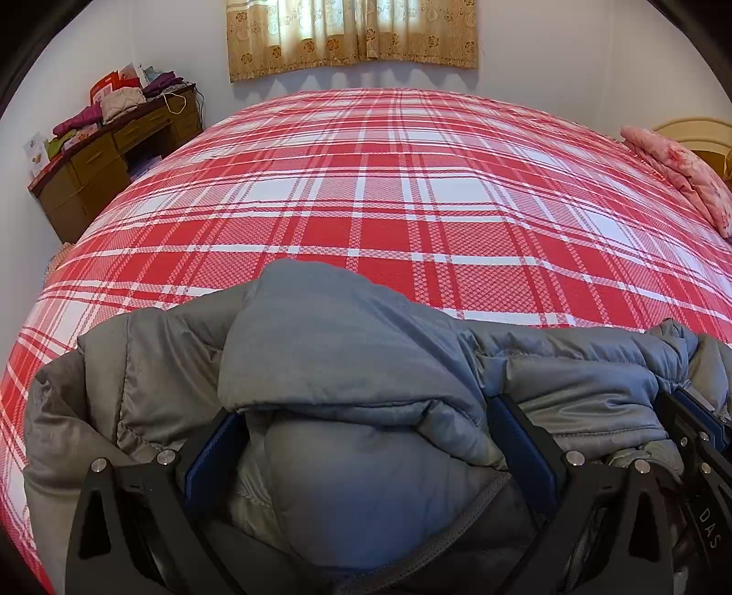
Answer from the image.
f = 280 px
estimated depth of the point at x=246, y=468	8.0 centimetres
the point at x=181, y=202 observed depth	23.6 centimetres
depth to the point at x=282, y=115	47.8 centimetres
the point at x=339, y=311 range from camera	8.5 centimetres
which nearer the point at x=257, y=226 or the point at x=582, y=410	The point at x=582, y=410
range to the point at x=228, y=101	136.2 centimetres
